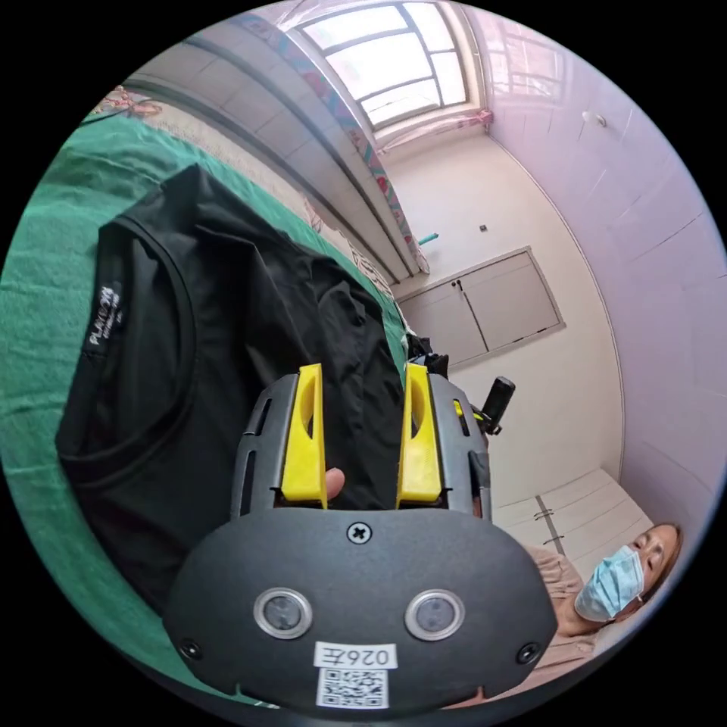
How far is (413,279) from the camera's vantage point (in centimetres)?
316.6

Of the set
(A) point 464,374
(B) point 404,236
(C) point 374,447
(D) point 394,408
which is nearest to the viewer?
(C) point 374,447

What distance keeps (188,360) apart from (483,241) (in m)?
3.832

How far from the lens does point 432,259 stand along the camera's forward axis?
3.029 m

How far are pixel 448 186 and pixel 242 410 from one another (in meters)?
4.459

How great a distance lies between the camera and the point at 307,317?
38.6cm

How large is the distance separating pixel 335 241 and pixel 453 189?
11.888 feet

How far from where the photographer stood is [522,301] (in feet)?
8.467

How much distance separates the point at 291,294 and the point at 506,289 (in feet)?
11.101

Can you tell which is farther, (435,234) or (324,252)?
(435,234)

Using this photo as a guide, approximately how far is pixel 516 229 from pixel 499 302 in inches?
54.25

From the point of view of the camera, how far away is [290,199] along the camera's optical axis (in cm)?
57.6

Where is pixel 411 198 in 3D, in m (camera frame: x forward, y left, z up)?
(2.995, -0.804, 3.036)

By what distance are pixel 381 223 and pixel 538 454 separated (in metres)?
3.915

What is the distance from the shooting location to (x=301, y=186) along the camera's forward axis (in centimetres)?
111.0

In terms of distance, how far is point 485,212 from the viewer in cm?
261.9

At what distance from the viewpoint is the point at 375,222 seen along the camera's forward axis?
1739 millimetres

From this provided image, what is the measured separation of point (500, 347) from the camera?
9.096ft

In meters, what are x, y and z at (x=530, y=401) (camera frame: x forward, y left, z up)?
(2.640, -2.493, -0.476)

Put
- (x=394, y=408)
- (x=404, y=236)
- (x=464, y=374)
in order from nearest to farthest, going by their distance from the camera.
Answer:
(x=394, y=408) < (x=404, y=236) < (x=464, y=374)

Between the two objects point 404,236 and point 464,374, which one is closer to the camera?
point 404,236

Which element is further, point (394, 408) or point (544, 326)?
point (544, 326)

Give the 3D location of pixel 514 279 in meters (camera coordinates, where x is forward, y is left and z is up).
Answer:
(2.590, -2.250, 1.371)
